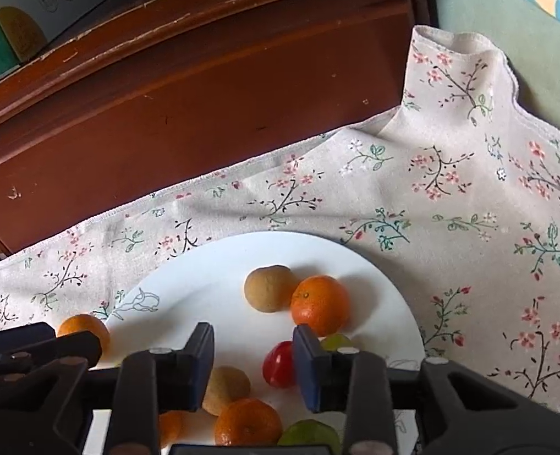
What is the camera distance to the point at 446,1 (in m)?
0.258

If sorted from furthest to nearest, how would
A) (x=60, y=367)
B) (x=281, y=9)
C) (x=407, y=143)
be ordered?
(x=407, y=143) → (x=281, y=9) → (x=60, y=367)

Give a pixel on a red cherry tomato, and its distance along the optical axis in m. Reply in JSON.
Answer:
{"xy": [279, 363], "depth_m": 0.199}

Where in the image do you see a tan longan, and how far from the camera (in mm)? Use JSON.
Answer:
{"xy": [269, 288], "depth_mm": 230}

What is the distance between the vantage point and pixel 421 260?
0.239m

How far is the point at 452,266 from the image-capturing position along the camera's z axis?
231 millimetres

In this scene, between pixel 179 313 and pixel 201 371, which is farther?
pixel 179 313

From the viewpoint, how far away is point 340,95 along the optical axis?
1.025 ft

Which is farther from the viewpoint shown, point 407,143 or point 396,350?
point 407,143

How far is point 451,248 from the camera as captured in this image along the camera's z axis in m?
0.237

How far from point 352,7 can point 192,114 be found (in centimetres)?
14.6

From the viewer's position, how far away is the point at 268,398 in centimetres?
20.3

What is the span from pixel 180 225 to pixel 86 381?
0.232 m

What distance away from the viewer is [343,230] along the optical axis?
264mm

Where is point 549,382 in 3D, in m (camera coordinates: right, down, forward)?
(0.140, 0.077, 0.166)

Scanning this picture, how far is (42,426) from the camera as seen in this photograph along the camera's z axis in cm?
5.5

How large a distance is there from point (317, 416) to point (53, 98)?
280 millimetres

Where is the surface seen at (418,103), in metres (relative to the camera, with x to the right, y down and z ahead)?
(0.108, -0.095, 0.295)

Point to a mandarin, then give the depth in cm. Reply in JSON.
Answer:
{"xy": [320, 310], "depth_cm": 20.8}

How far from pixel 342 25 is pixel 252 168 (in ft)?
0.454

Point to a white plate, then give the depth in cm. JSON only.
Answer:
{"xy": [199, 284], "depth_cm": 26.6}
